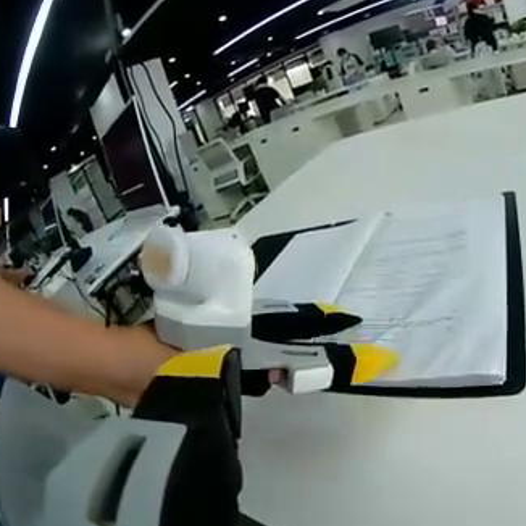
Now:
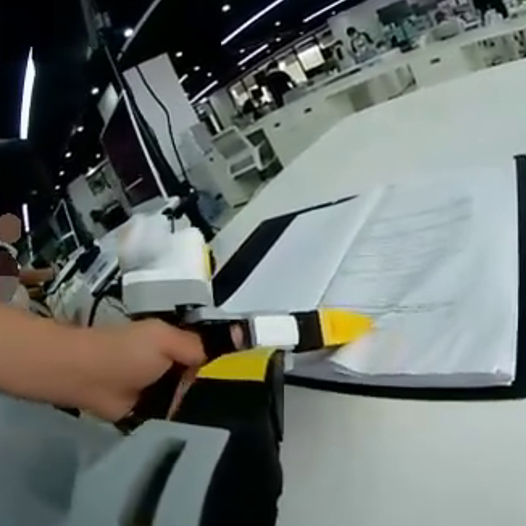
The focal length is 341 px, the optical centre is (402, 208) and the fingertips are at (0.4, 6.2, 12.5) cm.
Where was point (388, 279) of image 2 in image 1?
[389, 297]
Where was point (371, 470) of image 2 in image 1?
[386, 457]
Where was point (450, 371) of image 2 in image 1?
[452, 375]
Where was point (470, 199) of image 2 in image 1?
[465, 231]
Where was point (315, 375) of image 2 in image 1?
[333, 380]
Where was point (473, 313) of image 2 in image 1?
[470, 327]
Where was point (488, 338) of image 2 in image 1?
[483, 346]
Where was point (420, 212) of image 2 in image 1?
[418, 239]
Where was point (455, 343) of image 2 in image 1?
[456, 351]
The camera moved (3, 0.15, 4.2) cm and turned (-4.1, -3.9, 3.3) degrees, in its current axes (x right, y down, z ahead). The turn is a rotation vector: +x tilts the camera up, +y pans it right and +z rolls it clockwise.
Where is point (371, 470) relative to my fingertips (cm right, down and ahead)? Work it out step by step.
Match in image 1: (386, 457)
Lens distortion: too large to triangulate
Estimated depth ≈ 16.3 cm
Right of the camera ≈ -1.9 cm
Down from the camera ≈ 16.0 cm
Offset = (right, down, depth) - fingertips = (-1.9, 16.0, 16.3) - (0.4, 6.2, 12.5) = (-2.3, 9.8, 3.8) cm
Between the fingers? no
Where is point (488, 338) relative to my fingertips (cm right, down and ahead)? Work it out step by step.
Match in image 1: (483, 346)
Lens distortion: too large to triangulate
Estimated depth ≈ 20.3 cm
Right of the camera ≈ 5.5 cm
Down from the camera ≈ 8.3 cm
Offset = (right, down, depth) - fingertips = (5.5, 8.3, 20.3) - (0.4, 6.2, 12.5) = (5.1, 2.1, 7.8) cm
Between the fingers? no
